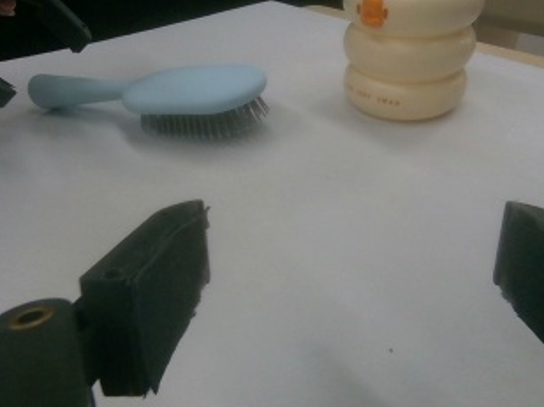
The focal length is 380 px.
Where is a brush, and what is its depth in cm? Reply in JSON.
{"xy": [196, 103], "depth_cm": 28.0}
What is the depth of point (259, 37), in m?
0.475
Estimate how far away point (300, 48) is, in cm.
44.3
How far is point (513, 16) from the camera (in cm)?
154.6
